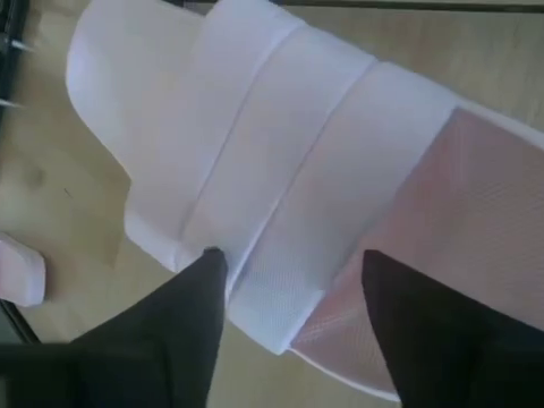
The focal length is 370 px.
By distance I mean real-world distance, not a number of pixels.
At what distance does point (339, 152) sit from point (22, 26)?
2.557 ft

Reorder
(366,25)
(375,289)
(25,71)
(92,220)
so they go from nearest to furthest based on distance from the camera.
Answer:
1. (375,289)
2. (366,25)
3. (92,220)
4. (25,71)

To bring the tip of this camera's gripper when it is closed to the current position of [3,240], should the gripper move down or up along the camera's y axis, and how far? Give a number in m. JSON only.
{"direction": "down", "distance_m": 0.044}

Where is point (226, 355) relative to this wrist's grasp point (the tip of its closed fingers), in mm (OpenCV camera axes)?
(-52, 124, 235)

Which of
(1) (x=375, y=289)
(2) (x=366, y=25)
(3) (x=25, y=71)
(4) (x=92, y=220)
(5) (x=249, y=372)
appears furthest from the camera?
(3) (x=25, y=71)

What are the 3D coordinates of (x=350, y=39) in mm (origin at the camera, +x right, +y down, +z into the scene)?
(62, -131, 290)

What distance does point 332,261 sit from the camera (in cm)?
9.5

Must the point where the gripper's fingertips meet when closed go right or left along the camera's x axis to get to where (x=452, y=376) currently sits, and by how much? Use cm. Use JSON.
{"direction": "right", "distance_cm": 2.1}

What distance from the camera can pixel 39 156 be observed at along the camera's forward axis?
1.915ft

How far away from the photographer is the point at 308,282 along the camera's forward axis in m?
0.098

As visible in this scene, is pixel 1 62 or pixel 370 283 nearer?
pixel 370 283

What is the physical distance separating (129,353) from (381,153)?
72mm

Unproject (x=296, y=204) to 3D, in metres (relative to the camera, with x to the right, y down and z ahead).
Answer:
(0.006, 0.000, 0.097)

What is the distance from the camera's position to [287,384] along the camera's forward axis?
0.305 m

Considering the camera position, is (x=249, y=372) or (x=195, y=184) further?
(x=249, y=372)

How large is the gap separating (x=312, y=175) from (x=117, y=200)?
41.6 cm

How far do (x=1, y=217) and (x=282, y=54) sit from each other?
2.465ft

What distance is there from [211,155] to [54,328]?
562 mm

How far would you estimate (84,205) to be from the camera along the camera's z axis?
19.77 inches

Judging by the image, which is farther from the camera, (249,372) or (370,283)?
(249,372)

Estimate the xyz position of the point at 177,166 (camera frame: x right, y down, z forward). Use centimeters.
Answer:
(-2.8, -1.1, 10.9)

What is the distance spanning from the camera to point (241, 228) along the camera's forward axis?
0.335 feet

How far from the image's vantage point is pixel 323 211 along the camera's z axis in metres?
0.095

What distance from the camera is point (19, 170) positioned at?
2.049ft

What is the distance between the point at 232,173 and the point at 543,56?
8.89 inches

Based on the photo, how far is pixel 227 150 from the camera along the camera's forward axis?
0.340ft

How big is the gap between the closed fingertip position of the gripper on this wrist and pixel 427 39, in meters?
0.224
